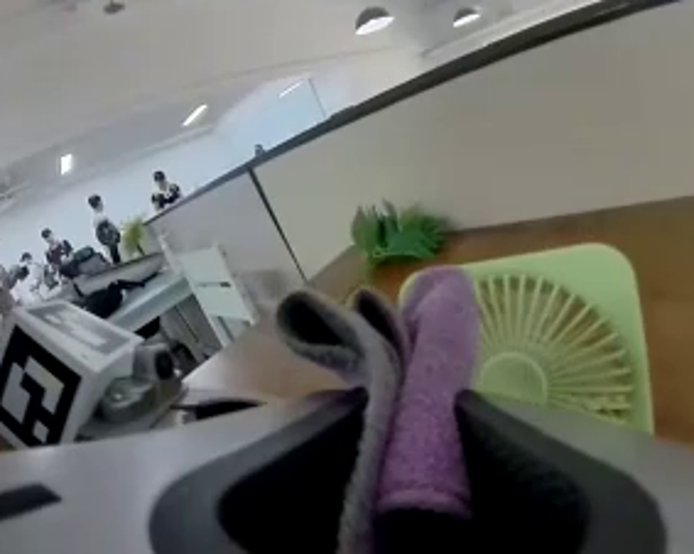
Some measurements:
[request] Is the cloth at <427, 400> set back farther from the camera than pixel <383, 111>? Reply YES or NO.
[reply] NO
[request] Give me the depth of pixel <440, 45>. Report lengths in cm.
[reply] Around 538 cm.
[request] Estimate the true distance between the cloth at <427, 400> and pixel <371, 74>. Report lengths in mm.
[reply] Around 6422 mm.
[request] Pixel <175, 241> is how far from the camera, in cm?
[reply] 173 cm, roughly.
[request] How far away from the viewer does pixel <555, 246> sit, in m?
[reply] 0.44 m from the camera.
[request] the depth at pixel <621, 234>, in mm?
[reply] 379 mm.
